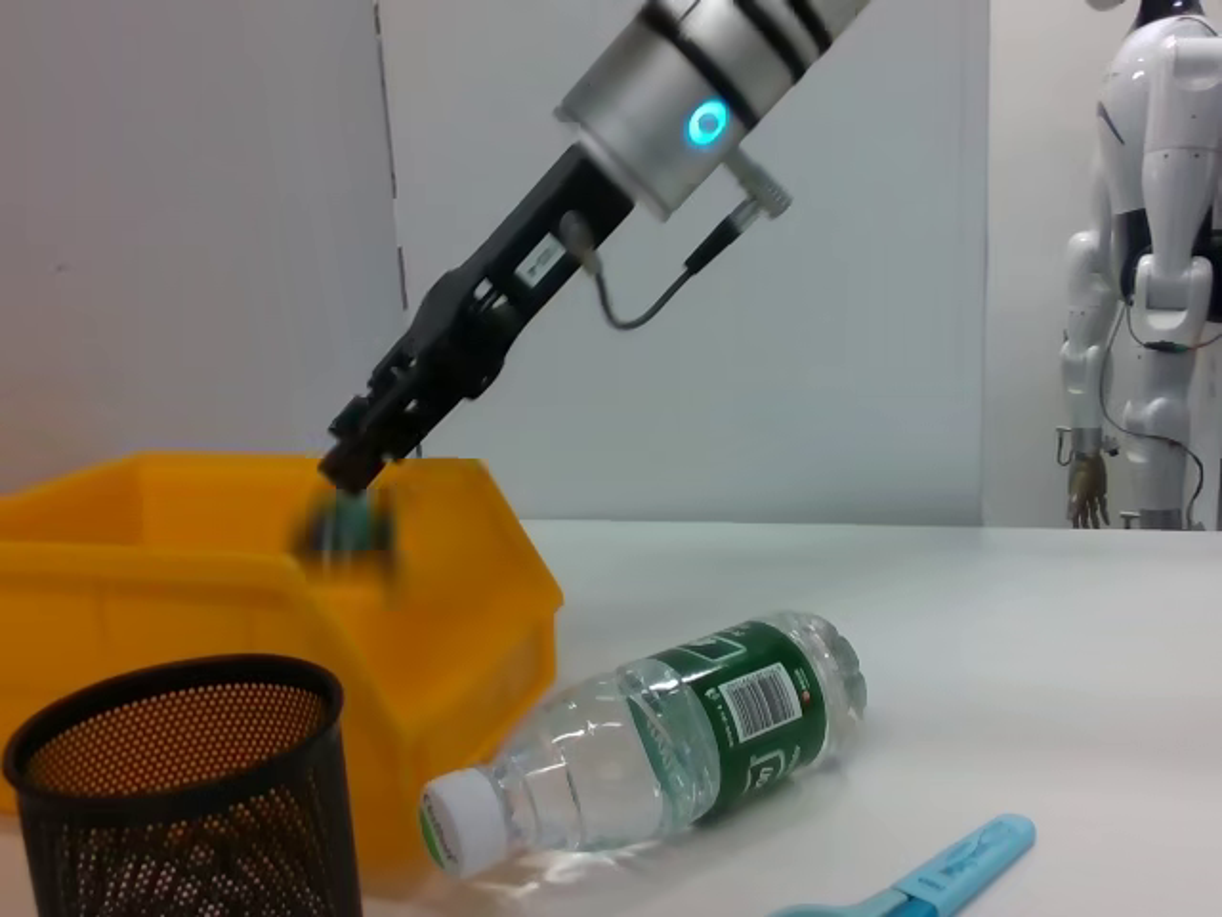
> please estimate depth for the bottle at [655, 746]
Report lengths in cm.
40.1 cm
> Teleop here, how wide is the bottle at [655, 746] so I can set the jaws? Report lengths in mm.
58 mm
